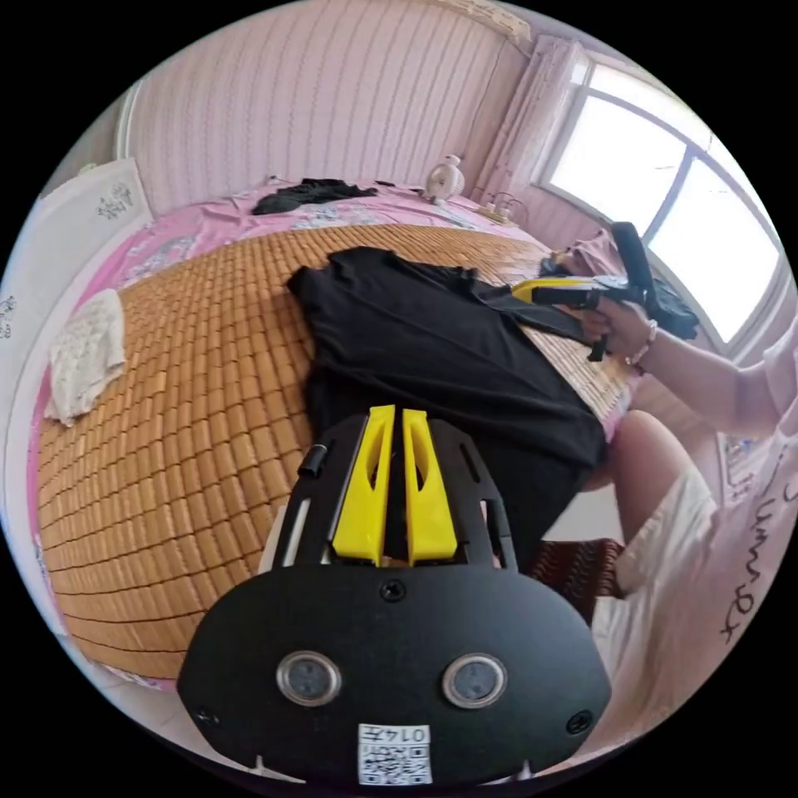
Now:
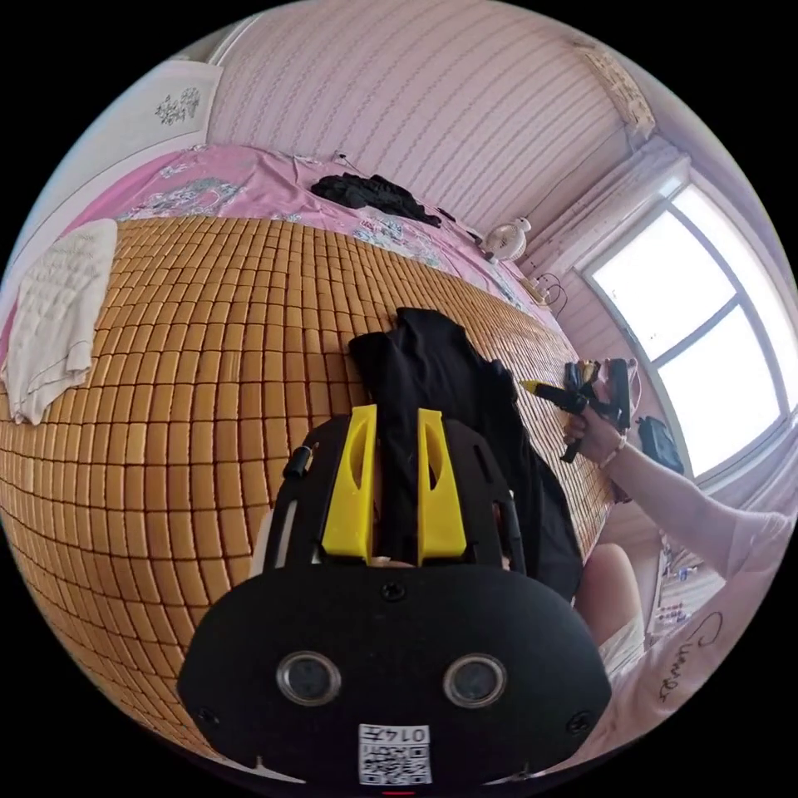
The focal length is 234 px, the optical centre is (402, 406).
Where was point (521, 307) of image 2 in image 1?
[475, 229]
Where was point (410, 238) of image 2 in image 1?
[344, 213]
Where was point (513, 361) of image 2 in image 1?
[463, 265]
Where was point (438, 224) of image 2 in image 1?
[374, 193]
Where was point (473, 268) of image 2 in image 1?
[415, 213]
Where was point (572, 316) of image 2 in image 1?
[547, 227]
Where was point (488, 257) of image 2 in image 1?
[432, 201]
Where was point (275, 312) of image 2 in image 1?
[238, 291]
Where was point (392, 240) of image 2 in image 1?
[327, 220]
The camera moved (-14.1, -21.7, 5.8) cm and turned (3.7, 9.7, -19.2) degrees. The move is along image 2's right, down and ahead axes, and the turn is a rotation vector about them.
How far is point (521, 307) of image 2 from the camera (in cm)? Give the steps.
Match in image 1: (475, 229)
Lens distortion: too large to triangulate
Depth by eye: about 115.7 cm
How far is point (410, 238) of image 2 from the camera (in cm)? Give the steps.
Match in image 1: (344, 213)
Lens distortion: too large to triangulate
Depth by eye: about 81.2 cm
